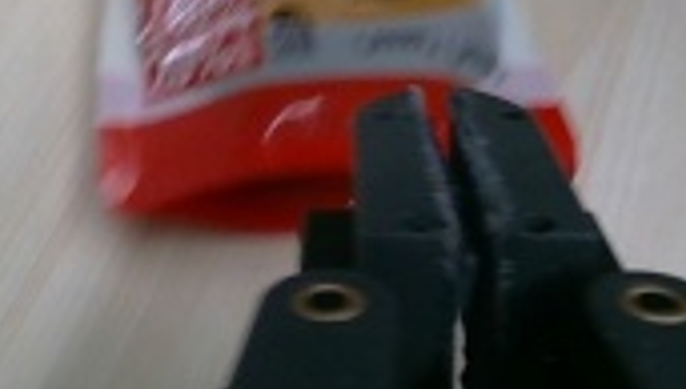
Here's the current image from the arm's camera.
Does the camera see the point at (30, 146) at a greater distance than the point at (583, 54)?
A: Yes
B: No
B
Out of the point at (667, 34) and the point at (62, 170), which one is the farther away?
A: the point at (667, 34)
B: the point at (62, 170)
A
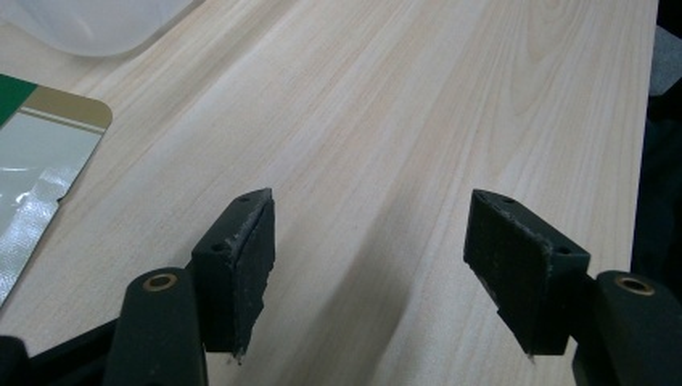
Does the camera see the point at (529, 254) at a greater distance than the point at (386, 333)?
A: Yes
B: No
B
Out of the container at (103, 24) and the point at (504, 219), which one is the farther away?
A: the point at (504, 219)
B: the container at (103, 24)
B
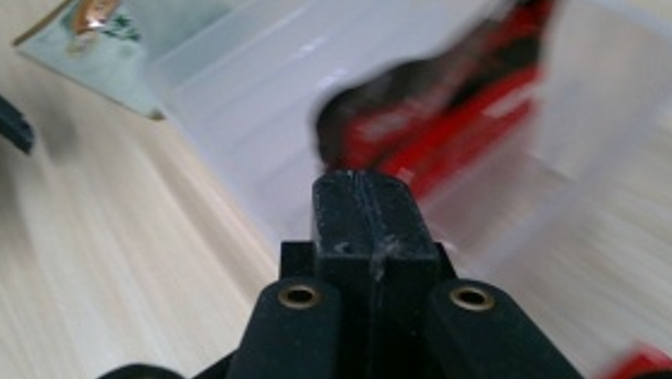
Does the camera see the blurred packet at (469, 87) at a greater distance than the point at (356, 365)?
A: Yes
B: No
A
Out of the point at (154, 8) and the point at (373, 377), which one is the farther away?
A: the point at (373, 377)
B: the point at (154, 8)
B
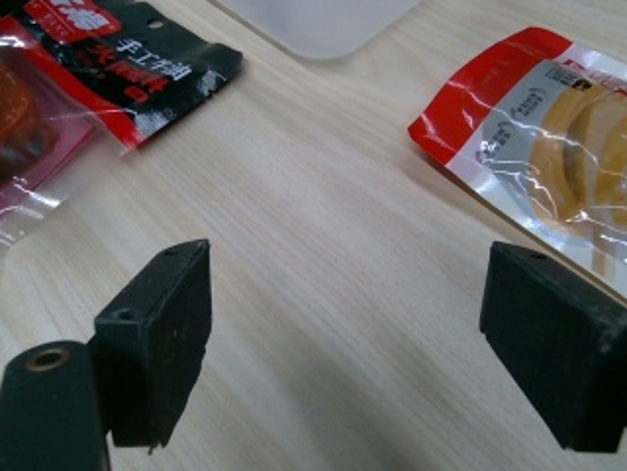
Does the camera see the point at (418, 269) at a greater distance than the point at (98, 452)?
A: Yes
B: No
A
